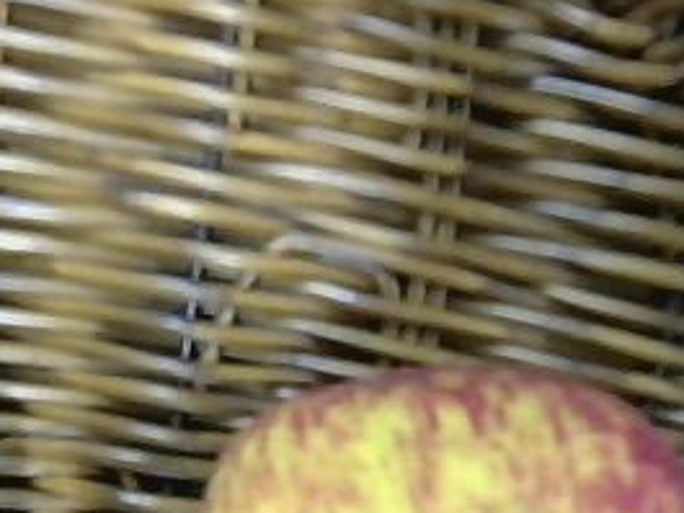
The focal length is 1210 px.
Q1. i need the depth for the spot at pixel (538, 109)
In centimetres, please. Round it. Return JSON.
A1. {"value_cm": 18}

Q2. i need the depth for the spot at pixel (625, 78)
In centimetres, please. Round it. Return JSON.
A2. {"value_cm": 18}

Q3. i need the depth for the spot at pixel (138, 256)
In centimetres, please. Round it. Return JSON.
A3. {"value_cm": 18}

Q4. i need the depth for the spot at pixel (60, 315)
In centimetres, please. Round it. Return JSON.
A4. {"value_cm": 18}

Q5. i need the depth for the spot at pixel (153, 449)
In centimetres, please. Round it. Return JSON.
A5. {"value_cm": 19}

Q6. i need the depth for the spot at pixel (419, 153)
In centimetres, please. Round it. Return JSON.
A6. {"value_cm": 18}

